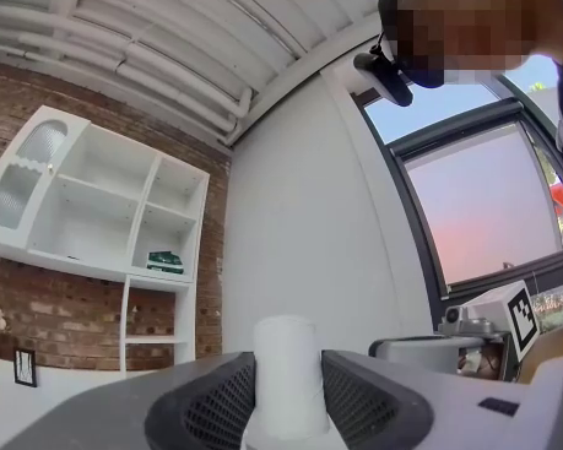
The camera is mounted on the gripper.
1. Compute the norm of the vector from the spot at pixel (x=161, y=330) to the cylinder seen at (x=290, y=373). Measure in inches. Tell me briefly.
44.1 inches or so.
2. Tell me the distance from the camera to the spot at pixel (x=326, y=177). Measure in inches. Tell me briefly.
About 35.1 inches.
3. How long would a straight line from the spot at pixel (x=296, y=369) to the spot at pixel (x=301, y=330) be, in inches? Tell me briefly.
About 0.9 inches apart.
4. Is the spot at pixel (x=136, y=142) or the spot at pixel (x=296, y=369) the nearer one? Answer in a sentence.
It's the spot at pixel (x=296, y=369).
5. Distance of the cylinder seen at (x=290, y=373) from the lens, in inches? Answer in a sentence.
It's about 3.3 inches away.
6. Check whether the spot at pixel (x=161, y=330) lies at a greater depth than the spot at pixel (x=301, y=330).
yes
